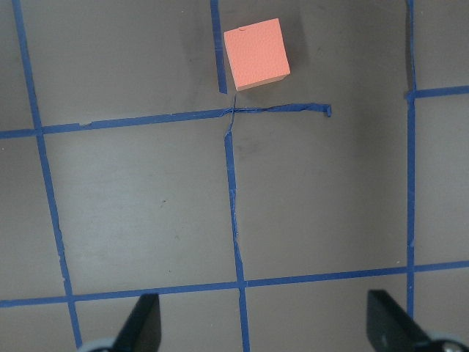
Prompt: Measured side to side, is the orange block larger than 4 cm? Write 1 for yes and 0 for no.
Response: 1

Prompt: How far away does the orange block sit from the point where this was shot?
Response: 35.9 cm

